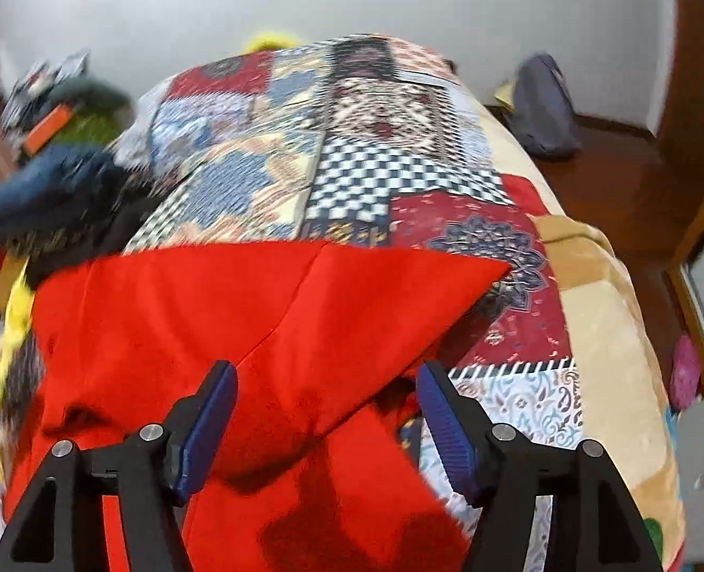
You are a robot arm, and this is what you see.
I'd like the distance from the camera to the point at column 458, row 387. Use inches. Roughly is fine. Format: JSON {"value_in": 9}
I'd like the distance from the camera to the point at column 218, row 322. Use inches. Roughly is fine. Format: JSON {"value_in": 9}
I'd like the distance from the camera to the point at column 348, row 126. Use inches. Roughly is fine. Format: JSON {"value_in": 18}
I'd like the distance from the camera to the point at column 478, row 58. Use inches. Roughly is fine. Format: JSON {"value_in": 44}
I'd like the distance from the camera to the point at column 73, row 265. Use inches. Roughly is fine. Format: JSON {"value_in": 13}
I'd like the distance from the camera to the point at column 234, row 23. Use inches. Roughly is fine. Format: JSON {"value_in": 40}
